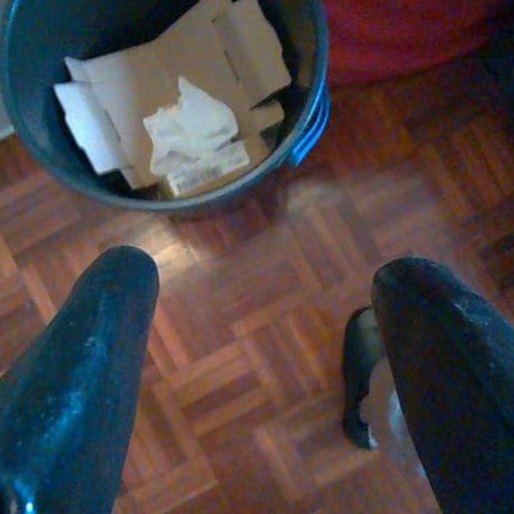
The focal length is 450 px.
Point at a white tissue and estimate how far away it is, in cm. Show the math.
Position in the image: (187, 130)
Edges: (152, 172), (214, 98)
Apparent size = √((214 − 152)² + (172 − 98)²) = 97 px
True size ≈ 10.7 cm
Distance from the camera = focal length × true size / apparent size = 450 × 10.7 / 97 = 49.6 cm
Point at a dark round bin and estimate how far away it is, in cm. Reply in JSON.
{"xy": [78, 35], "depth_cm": 45.0}
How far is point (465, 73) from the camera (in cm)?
62.8
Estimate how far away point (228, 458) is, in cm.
62.7
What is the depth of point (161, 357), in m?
0.640
